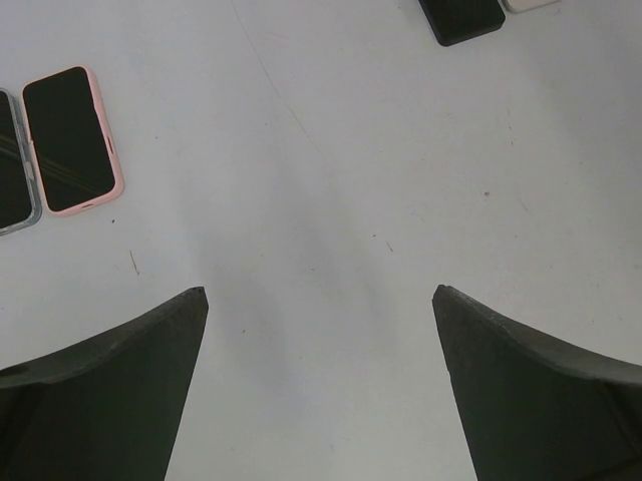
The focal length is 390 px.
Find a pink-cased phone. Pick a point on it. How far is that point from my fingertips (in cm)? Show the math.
Where the fingertips would meet: at (319, 290), depth ≈ 14.9 cm
Pink-cased phone: at (110, 145), depth ≈ 38.6 cm
Forward = object depth - fingertip depth = 38.6 - 14.9 = 23.7 cm
Right of the fingertips ≈ -21.0 cm
Down from the fingertips ≈ -11.5 cm
Distance = sqrt(forward^2 + right^2 + down^2) = sqrt(23.7^2 + (-21.0)^2 + (-11.5)^2) = 33.7 cm
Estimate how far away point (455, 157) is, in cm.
37.4
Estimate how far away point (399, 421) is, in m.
0.334
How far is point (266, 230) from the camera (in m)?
0.369
